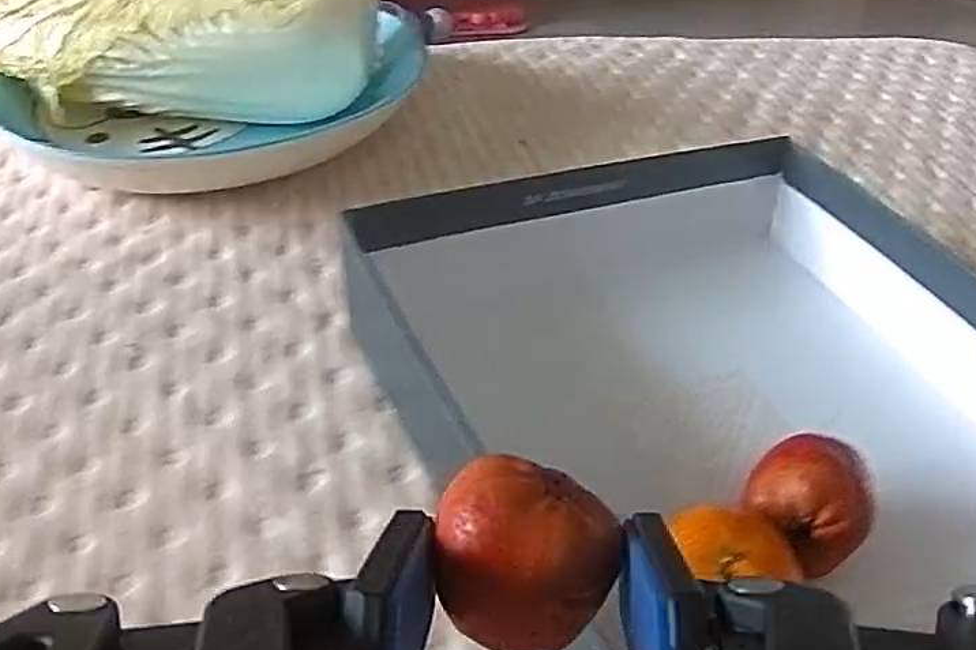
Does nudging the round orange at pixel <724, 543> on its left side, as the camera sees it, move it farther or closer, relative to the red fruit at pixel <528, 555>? farther
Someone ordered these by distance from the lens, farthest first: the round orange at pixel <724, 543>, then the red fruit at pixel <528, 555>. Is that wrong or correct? correct
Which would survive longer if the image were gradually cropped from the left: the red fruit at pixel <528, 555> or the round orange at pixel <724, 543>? the round orange
